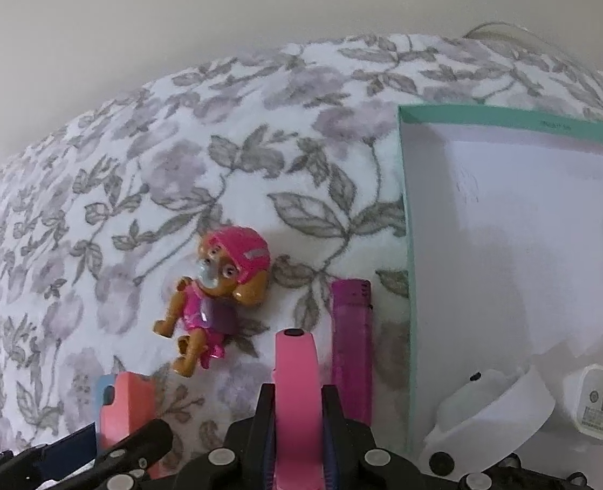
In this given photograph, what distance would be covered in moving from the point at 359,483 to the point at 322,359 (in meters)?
0.094

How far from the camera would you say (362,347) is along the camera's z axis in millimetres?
146

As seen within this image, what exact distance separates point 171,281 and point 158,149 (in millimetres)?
155

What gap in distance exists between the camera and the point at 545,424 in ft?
0.354

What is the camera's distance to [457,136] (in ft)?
0.646

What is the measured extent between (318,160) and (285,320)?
11.2 centimetres

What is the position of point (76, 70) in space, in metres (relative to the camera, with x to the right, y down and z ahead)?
(-0.357, -0.310, 0.399)

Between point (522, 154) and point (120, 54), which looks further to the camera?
point (120, 54)

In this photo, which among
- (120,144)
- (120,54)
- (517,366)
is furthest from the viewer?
(120,54)

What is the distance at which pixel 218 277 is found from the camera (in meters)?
0.165

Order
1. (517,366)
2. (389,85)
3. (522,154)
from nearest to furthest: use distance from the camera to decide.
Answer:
(517,366) < (522,154) < (389,85)

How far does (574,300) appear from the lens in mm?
132

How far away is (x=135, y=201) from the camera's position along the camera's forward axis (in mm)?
264

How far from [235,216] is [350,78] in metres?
0.164

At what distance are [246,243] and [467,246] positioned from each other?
117mm

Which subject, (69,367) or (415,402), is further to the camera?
(69,367)

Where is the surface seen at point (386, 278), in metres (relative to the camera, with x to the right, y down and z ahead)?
(0.045, 0.017, 0.170)

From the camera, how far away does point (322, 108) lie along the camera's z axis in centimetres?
25.3

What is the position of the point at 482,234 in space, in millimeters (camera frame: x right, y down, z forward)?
(99, -10, 165)

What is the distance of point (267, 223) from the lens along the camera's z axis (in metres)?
0.209

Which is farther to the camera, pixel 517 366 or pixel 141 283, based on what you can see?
pixel 141 283

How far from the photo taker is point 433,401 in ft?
0.428

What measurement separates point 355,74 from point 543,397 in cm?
27.8
